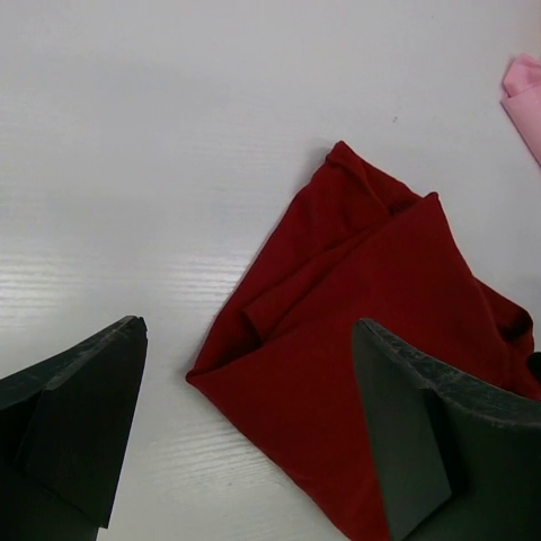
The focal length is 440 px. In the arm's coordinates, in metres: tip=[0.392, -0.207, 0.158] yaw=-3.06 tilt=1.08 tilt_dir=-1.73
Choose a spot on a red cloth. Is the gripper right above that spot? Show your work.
Red cloth: pixel (360, 248)
Where the gripper would land: (166, 330)
Offset right in the image ≈ 0.133 m
Offset up in the image ≈ 0.058 m
Image right, in the arm's axes = (cos(yaw), sin(yaw)) = (cos(-3.06), sin(-3.06)) = (-0.997, -0.082)
Image up, in the arm's axes = (-sin(yaw), cos(yaw)) = (0.082, -0.997)
Move = offset right * image right + offset up * image up = 0.133 * (-0.997, -0.082) + 0.058 * (0.082, -0.997) = (-0.128, -0.069) m
New position = tip + move = (0.392, -0.207) + (-0.128, -0.069) = (0.264, -0.276) m
Length of the move = sqrt((-0.128)^2 + (-0.069)^2) = 0.145 m
Lined up (within 0.02 m)? 0.145 >= 0.02, so no
